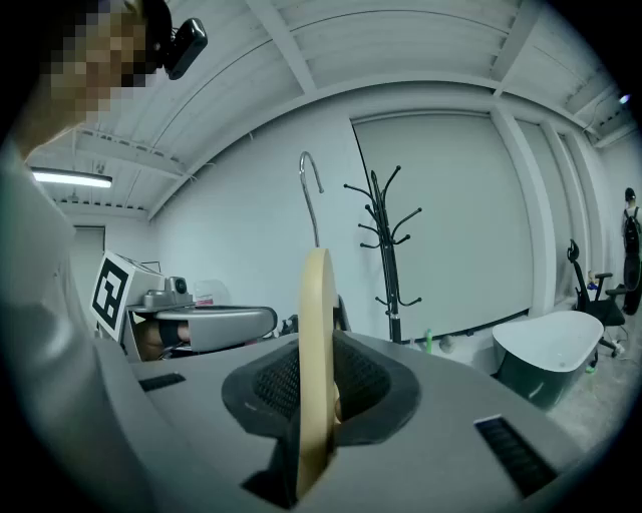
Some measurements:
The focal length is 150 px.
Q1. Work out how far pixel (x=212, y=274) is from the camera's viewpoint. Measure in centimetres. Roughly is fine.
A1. ~152 cm

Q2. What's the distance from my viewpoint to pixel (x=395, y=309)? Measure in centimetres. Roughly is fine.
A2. ~71 cm

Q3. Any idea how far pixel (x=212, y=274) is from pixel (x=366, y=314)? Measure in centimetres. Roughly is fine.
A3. ~168 cm

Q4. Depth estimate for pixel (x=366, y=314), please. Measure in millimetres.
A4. ~1014 mm

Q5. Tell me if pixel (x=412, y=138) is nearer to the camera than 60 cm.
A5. Nope

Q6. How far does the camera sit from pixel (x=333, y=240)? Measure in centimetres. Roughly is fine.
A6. ~108 cm

